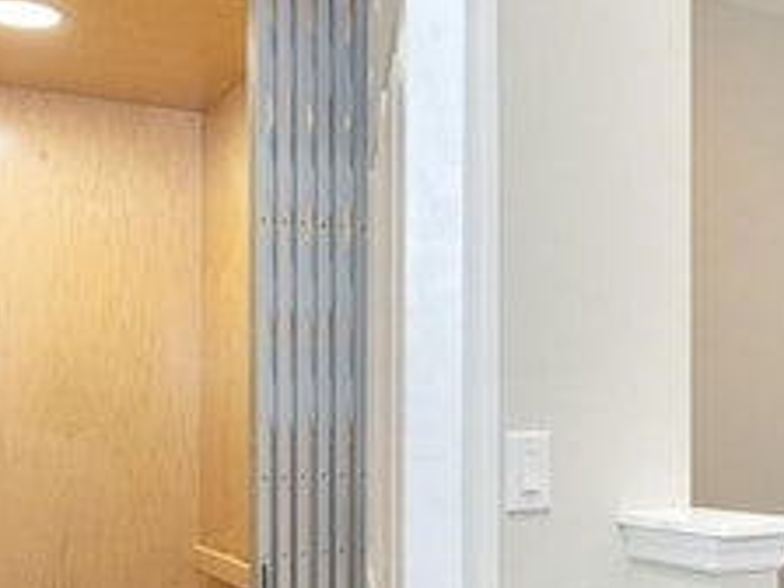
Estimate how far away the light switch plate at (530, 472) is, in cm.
159.9
